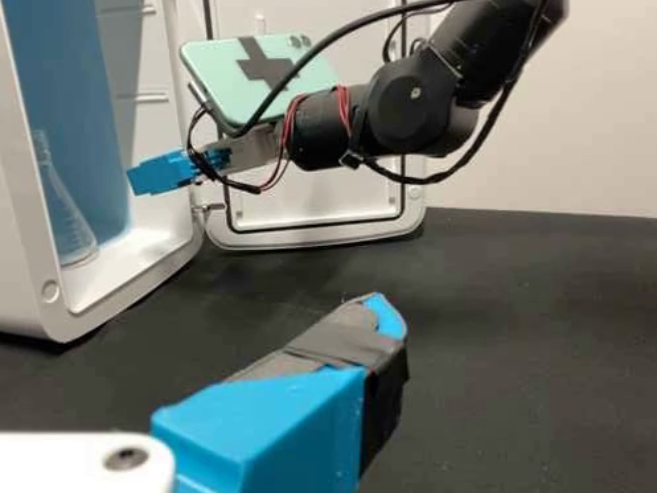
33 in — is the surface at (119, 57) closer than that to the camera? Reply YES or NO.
YES
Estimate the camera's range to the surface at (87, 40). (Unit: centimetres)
55.3 cm
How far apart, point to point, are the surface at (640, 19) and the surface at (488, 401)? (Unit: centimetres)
52.0 cm
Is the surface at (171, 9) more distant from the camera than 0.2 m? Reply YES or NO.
YES
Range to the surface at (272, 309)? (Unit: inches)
19.4 in
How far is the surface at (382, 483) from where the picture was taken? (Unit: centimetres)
29.9 cm
